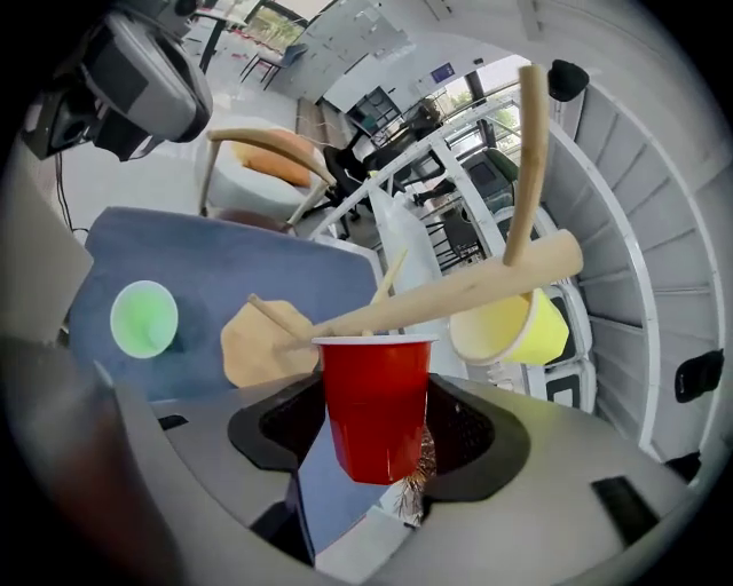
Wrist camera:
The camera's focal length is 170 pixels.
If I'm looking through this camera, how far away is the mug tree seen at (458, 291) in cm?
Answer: 7.8
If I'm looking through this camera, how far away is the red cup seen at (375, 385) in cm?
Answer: 7.0
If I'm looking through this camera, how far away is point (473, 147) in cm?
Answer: 371.8
